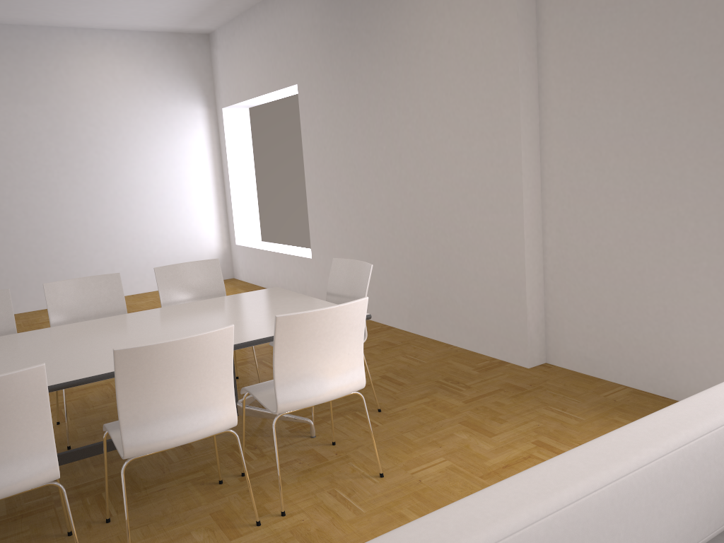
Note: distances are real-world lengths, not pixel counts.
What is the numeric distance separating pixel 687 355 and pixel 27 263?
24.3ft

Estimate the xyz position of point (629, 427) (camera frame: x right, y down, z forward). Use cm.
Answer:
(65, 41, 153)

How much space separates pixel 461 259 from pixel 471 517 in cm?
386

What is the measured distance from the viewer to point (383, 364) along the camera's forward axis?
485 centimetres

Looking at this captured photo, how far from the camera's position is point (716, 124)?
3356mm

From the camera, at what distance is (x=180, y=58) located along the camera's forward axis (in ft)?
28.4

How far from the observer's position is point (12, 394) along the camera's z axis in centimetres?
215

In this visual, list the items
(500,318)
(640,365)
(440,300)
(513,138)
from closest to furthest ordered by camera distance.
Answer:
(640,365), (513,138), (500,318), (440,300)

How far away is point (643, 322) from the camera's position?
3.89 m

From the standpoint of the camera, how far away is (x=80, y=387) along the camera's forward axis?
15.8 ft

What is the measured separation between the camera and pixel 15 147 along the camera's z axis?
767 cm

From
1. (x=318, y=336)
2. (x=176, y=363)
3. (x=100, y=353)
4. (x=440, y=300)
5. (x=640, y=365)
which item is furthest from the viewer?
(x=440, y=300)

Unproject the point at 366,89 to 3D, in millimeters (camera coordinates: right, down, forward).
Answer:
(42, -1550, 5752)

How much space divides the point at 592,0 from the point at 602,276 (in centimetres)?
174

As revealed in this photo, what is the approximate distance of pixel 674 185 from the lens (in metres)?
3.60

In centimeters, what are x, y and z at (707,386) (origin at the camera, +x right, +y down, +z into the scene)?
(198, 74, 360)

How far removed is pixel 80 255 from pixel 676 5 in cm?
731

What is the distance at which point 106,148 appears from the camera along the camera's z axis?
27.0 feet

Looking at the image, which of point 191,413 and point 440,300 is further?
point 440,300

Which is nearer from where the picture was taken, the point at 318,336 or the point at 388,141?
the point at 318,336

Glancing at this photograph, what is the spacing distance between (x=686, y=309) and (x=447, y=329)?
2.00 metres

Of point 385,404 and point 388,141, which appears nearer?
point 385,404

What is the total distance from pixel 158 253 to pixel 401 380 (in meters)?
5.35
